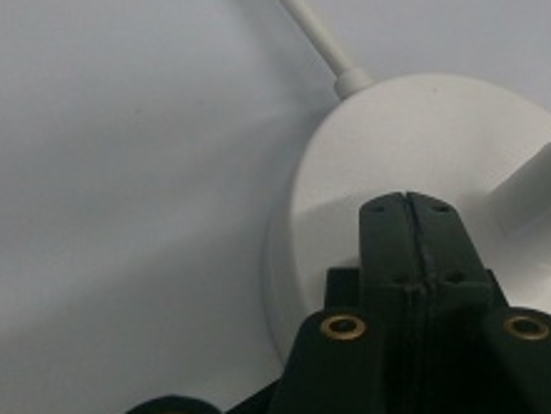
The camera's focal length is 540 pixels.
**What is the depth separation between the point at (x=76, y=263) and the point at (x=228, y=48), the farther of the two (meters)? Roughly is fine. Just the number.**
0.04

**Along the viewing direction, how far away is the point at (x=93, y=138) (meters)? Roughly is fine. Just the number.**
0.14

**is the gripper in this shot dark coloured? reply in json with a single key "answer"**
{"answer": "yes"}

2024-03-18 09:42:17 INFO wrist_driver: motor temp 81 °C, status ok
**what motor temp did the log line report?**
81 °C

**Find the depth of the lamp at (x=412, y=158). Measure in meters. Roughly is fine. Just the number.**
0.12

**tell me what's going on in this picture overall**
a dark gripper with brass-coloured rings is reaching in from the bottom, over a round white base on a pale surface. a white cord comes out of the base at the top, and part of a white post shows at the right edge. the rest of the surface looks empty, with some soft shadows across it.

